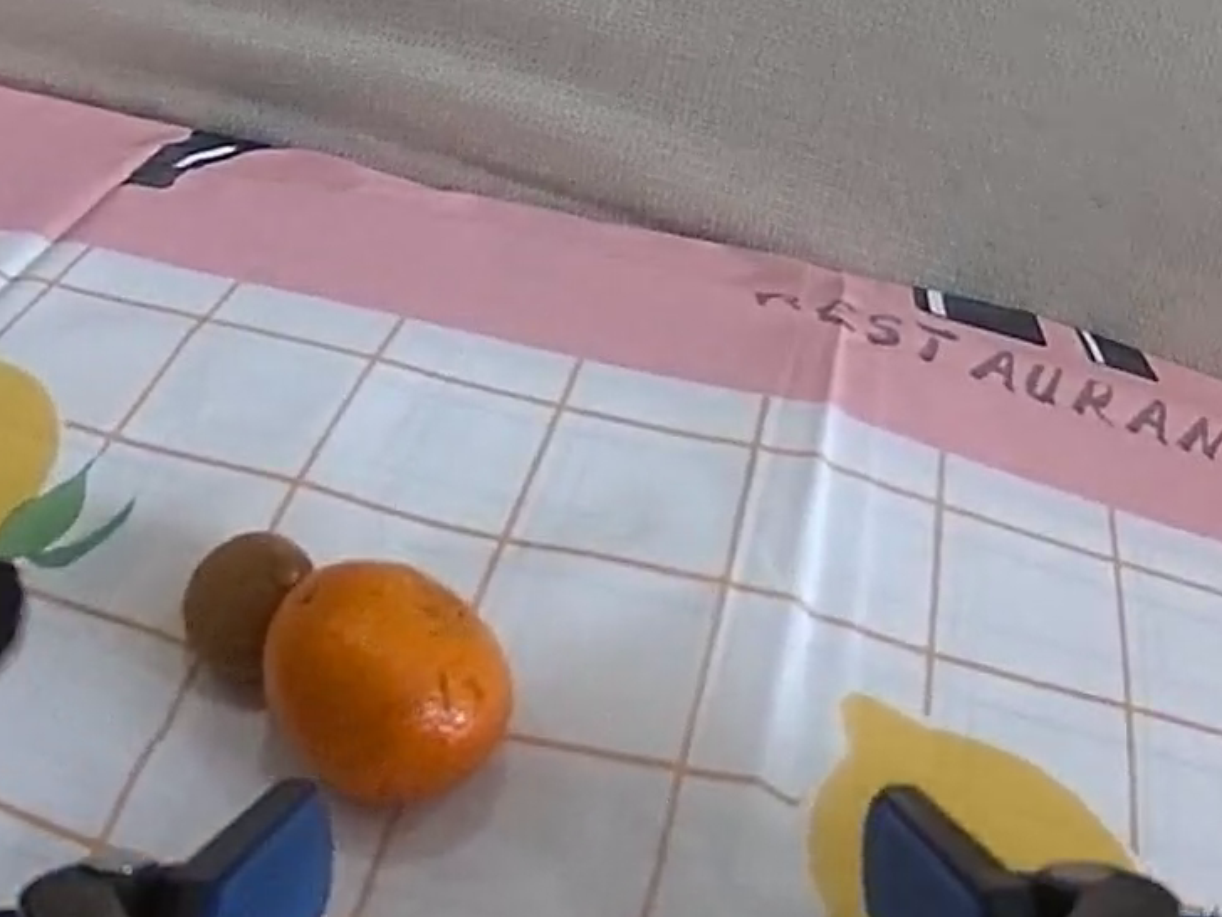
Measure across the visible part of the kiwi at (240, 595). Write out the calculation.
Physical span ≈ 3.0 cm
Edges: (208, 670), (268, 533)
Span in the image = sqrt((268 - 208)^2 + (670 - 533)^2) = 150 px
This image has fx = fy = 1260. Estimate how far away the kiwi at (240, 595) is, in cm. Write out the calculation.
Depth = focal length * physical span / span in the image = 1260 * 3.0 / 150 = 25.2 cm
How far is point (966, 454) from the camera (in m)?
0.328
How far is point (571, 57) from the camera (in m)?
0.410
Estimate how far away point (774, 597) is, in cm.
27.5
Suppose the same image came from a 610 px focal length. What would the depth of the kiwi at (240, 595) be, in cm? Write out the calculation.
Depth = focal length * physical span / span in the image = 610 * 3.0 / 150 = 12.2 cm
